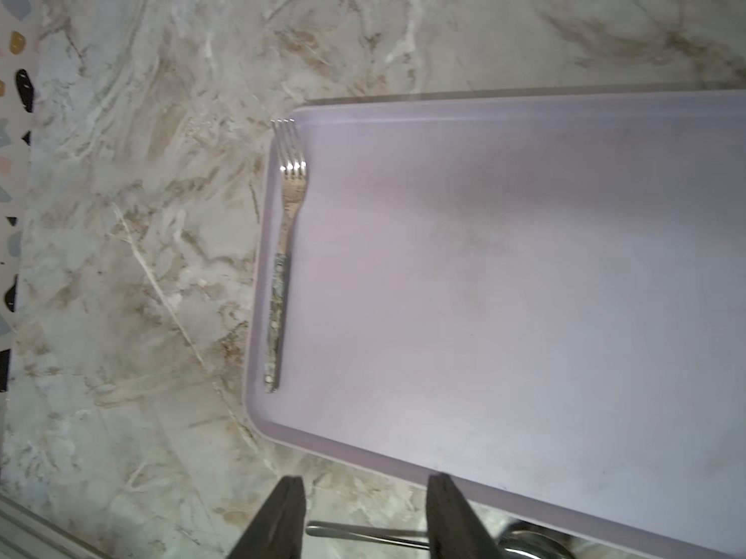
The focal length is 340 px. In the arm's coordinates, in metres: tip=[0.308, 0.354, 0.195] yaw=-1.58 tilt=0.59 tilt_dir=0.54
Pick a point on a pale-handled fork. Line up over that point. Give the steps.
Pale-handled fork: at (291, 158)
Going straight down, the gripper lands at: (443, 379)
Error right in the picture: about -0.132 m
Error up in the picture: about 0.174 m
Picture right, in the arm's axes = (cos(yaw), sin(yaw)) = (cos(-1.58), sin(-1.58)) = (-0.009, -1.000)
Picture up, in the arm's axes = (-sin(yaw), cos(yaw)) = (1.000, -0.009)
Move = error right * picture right + error up * picture up = -0.132 * (-0.009, -1.000) + 0.174 * (1.000, -0.009) = (0.175, 0.130) m
New position = tip + move = (0.308, 0.354) + (0.175, 0.130) = (0.483, 0.484) m
Distance to move = sqrt(0.175^2 + 0.130^2) = 0.218 m
Lined up to begin with (within 0.02 m)? 0.218 >= 0.02, so no
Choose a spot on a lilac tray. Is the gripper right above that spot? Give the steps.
Lilac tray: at (572, 281)
Going straight down, the gripper lands at: (443, 379)
Error right in the picture: about 0.088 m
Error up in the picture: about 0.068 m
Picture right, in the arm's axes = (cos(yaw), sin(yaw)) = (cos(-1.58), sin(-1.58)) = (-0.009, -1.000)
Picture up, in the arm's axes = (-sin(yaw), cos(yaw)) = (1.000, -0.009)
Move = error right * picture right + error up * picture up = 0.088 * (-0.009, -1.000) + 0.068 * (1.000, -0.009) = (0.067, -0.089) m
New position = tip + move = (0.308, 0.354) + (0.067, -0.089) = (0.375, 0.265) m
Distance to move = sqrt(0.067^2 + (-0.089)^2) = 0.111 m
Lined up (within 0.02 m)? 0.111 >= 0.02, so no
